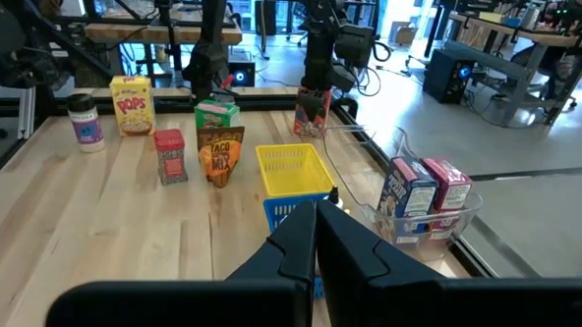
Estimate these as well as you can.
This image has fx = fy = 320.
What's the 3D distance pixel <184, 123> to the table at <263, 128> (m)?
0.19 m
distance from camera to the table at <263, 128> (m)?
0.80 m
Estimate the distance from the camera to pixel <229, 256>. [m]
0.45 m
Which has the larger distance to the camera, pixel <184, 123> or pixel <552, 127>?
pixel <552, 127>
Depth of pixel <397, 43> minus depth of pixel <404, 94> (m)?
1.48 m
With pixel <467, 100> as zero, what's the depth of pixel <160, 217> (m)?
-2.76 m
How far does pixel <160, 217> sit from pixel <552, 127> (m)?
3.76 m
